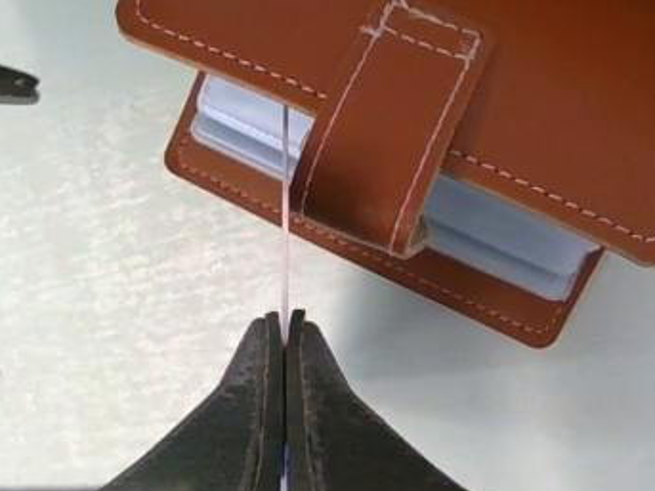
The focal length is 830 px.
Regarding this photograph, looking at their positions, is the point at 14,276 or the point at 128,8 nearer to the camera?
the point at 128,8

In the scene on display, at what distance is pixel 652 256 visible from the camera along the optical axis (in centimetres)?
13.2

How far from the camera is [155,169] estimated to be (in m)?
0.212

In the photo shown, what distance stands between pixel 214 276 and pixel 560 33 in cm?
10.8

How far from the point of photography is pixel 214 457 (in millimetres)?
85

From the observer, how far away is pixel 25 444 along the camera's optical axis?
240mm

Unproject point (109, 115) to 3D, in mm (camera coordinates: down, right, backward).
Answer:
(-34, -57, -213)

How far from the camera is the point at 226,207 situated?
0.209 m

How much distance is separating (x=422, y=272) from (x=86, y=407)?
0.357 ft

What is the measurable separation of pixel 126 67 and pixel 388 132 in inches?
4.02

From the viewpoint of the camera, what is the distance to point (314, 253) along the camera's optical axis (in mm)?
205

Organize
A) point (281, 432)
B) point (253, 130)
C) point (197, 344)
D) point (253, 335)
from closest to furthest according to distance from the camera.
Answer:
1. point (281, 432)
2. point (253, 335)
3. point (253, 130)
4. point (197, 344)

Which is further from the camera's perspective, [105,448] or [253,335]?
[105,448]

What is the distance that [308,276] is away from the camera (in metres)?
0.207

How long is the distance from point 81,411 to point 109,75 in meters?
0.095

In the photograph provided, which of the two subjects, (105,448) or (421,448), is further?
(105,448)

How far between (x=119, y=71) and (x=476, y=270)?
10.4 cm

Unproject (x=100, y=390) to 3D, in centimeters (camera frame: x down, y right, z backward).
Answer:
(4.1, -6.4, -22.9)

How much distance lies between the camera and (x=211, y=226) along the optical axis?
211mm

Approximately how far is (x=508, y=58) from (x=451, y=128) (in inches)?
0.75

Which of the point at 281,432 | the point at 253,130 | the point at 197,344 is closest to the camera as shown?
the point at 281,432

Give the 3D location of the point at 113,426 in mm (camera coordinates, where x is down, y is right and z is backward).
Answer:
(51, -61, -230)

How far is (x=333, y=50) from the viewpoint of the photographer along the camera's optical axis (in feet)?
0.461
